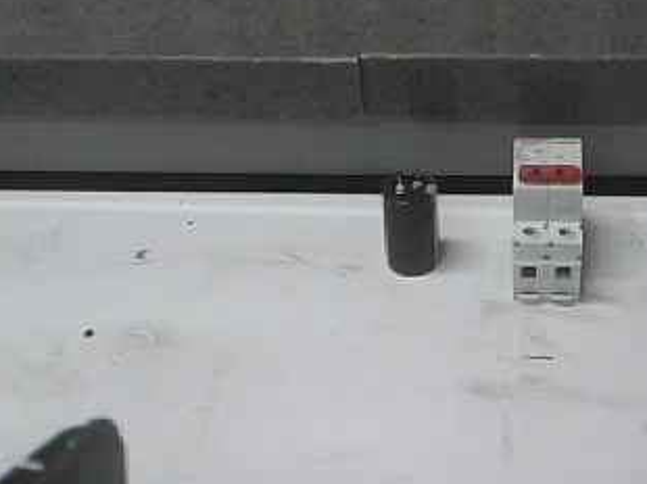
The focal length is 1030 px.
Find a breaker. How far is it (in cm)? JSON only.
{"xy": [545, 172], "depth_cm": 52.1}
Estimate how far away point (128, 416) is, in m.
0.493
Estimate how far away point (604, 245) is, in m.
0.578
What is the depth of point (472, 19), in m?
0.592
